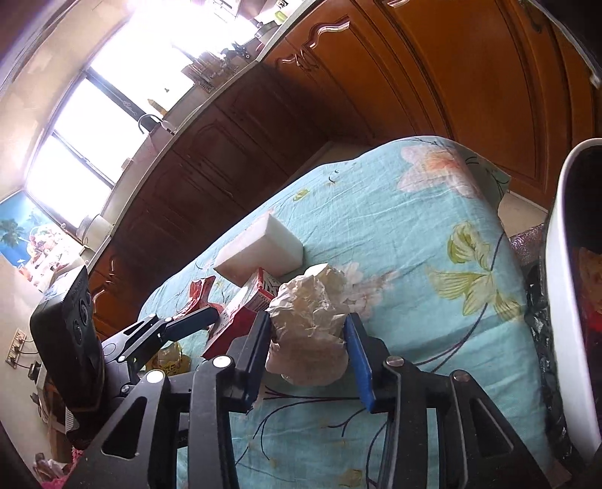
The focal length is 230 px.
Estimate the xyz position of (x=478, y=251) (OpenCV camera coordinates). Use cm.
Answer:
(9.6, -0.4, 10.4)

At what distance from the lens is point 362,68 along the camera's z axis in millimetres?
539

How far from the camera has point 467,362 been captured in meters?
0.082

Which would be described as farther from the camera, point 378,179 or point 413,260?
point 378,179

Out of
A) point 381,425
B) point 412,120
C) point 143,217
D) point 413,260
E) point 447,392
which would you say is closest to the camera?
point 447,392

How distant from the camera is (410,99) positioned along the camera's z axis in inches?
20.61

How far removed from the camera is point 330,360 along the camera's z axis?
0.112 metres

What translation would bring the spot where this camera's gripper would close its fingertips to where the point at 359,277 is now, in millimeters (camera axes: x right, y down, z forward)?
(35, -23, 25)

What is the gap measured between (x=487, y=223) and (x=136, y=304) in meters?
1.320

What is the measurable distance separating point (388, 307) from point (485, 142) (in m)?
0.617

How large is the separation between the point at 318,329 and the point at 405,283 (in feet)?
0.193

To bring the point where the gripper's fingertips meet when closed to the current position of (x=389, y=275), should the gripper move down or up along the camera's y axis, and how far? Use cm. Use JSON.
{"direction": "up", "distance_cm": 2.6}

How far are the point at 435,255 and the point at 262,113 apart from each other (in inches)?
50.55

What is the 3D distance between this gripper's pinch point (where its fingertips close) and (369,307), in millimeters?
39

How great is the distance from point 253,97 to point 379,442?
1.380m

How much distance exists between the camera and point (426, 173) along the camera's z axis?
157mm

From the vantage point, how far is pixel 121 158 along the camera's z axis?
4.223 feet

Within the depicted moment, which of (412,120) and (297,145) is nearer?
(412,120)

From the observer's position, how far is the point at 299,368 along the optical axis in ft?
0.374

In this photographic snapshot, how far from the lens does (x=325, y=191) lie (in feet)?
0.790

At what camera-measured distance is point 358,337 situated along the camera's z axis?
0.308 ft

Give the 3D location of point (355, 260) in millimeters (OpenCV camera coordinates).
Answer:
(35, 2, 164)

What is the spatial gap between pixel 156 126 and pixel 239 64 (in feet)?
2.370

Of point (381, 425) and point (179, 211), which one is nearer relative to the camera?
point (381, 425)

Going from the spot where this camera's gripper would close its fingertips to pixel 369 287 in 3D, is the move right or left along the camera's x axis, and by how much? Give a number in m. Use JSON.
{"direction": "right", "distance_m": 0.039}

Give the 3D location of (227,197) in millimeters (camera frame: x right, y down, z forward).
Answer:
(-458, -352, 1259)

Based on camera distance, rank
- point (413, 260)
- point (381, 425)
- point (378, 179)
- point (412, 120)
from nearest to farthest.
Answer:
point (381, 425) < point (413, 260) < point (378, 179) < point (412, 120)
